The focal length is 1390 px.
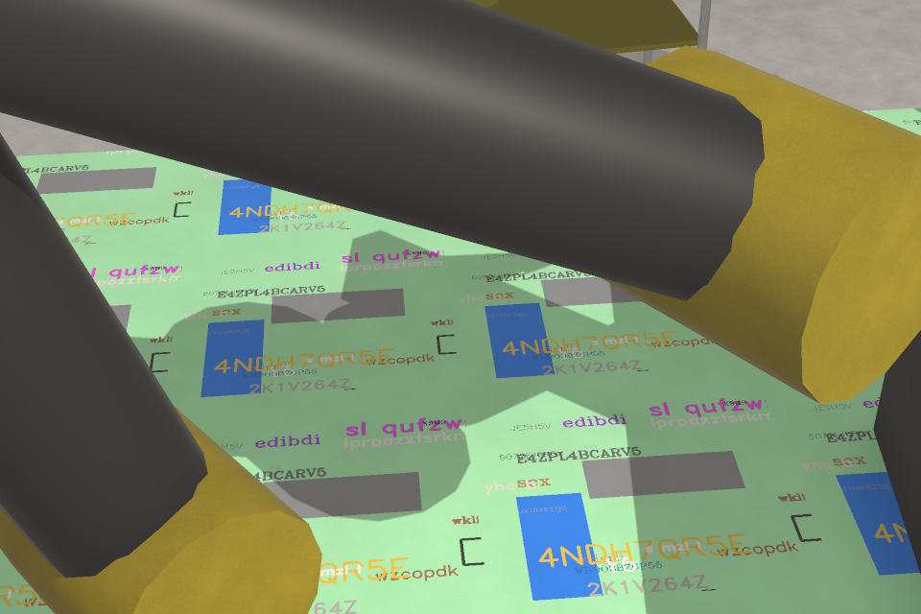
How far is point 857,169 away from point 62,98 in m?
0.206

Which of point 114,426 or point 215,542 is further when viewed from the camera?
point 215,542

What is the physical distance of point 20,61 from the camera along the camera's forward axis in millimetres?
309

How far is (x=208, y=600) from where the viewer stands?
17.97 inches

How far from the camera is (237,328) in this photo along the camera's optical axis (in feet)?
2.478

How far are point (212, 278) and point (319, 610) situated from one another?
26.1 cm

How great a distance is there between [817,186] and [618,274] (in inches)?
2.35

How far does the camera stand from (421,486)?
65.3cm

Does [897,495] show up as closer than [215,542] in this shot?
No

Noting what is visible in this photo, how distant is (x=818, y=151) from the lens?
38.3 centimetres

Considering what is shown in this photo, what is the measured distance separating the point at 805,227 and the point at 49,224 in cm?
20.7

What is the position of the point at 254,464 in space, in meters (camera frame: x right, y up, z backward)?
(-0.099, -0.076, -0.667)

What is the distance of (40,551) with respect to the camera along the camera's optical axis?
1.482 feet

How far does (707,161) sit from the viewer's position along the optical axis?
37.9cm

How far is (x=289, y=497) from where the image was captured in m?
0.649

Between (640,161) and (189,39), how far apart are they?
0.123 meters

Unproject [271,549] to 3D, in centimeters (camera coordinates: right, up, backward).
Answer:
(-6.4, -8.1, -46.7)

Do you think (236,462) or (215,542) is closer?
(215,542)

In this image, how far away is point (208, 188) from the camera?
87.4cm

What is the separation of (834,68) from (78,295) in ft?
8.687

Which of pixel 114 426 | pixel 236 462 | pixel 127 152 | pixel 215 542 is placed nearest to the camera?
pixel 114 426

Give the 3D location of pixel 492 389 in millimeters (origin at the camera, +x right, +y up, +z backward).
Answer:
(16, -42, -711)

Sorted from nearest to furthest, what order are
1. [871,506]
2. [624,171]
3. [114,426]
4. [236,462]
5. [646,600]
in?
[624,171]
[114,426]
[236,462]
[646,600]
[871,506]
